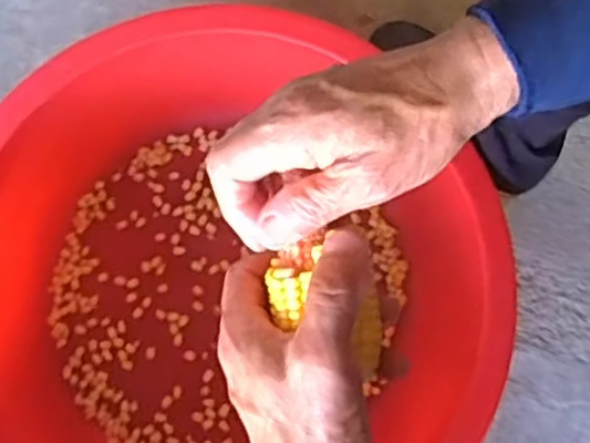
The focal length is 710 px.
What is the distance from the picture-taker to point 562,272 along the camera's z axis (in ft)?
2.64

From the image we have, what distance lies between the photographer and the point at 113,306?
2.515 feet

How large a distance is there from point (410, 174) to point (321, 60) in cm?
42.0

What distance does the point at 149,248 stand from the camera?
769 millimetres

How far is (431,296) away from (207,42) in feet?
1.12

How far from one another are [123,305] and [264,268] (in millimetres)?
445

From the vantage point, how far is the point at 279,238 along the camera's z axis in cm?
32.7

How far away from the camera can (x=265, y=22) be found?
2.235 ft

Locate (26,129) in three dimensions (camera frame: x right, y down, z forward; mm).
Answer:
(-253, -88, 660)

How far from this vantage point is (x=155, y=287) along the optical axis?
0.77 metres

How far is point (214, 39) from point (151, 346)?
324 mm

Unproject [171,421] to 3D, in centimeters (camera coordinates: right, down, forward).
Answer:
(-12.8, 20.4, 74.3)

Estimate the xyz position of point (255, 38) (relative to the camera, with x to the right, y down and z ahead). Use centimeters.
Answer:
(-4.0, -18.2, 69.1)

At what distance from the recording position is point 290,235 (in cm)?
32.6

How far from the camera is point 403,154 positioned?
0.984ft

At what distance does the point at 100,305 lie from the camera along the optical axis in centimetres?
76.2
